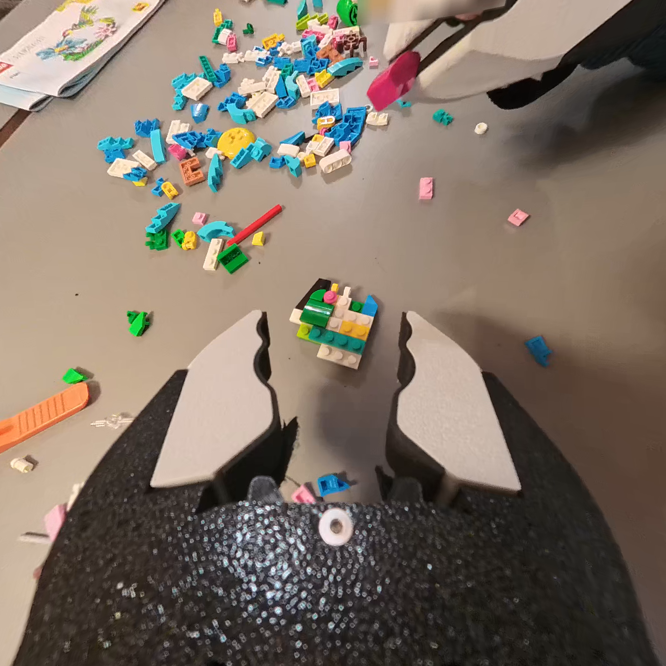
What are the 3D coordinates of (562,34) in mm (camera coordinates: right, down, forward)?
(75, -97, 91)

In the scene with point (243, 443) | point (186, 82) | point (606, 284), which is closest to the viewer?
point (243, 443)

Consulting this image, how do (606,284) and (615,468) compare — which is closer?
(615,468)

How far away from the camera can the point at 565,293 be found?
6.35 inches

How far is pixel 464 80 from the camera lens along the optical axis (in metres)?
0.094

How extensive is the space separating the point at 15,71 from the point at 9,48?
0.082 m

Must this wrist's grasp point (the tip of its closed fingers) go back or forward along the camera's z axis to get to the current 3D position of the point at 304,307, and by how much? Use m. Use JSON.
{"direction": "forward", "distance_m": 0.027}

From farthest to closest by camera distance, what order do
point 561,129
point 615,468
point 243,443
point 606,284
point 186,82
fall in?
point 186,82 → point 561,129 → point 606,284 → point 615,468 → point 243,443

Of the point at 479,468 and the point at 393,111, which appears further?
the point at 393,111

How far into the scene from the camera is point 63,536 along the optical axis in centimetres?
5.1

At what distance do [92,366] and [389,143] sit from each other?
26.3cm

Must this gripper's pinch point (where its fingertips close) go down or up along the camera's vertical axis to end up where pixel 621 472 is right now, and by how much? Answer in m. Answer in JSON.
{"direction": "down", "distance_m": 0.075}

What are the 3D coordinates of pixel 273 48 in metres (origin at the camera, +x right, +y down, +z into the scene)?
(-0.057, -0.272, 0.268)

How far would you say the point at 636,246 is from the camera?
6.51 inches

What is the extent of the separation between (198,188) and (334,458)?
0.738 feet

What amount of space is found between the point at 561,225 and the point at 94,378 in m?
0.311

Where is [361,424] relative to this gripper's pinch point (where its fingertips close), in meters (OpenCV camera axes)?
(0.015, 0.059, 0.008)

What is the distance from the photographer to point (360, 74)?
24.6 cm

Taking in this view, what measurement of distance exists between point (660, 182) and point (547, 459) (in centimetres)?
23.0

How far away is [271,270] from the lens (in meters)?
0.191

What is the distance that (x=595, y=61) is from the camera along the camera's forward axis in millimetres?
171

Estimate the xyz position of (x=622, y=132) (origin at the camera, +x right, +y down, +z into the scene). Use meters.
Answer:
(0.199, -0.138, 0.193)

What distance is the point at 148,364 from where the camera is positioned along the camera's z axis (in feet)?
0.583

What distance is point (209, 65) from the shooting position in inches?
10.56

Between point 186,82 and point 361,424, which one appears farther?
point 186,82

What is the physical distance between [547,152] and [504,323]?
135 millimetres

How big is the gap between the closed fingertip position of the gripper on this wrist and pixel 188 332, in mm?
103
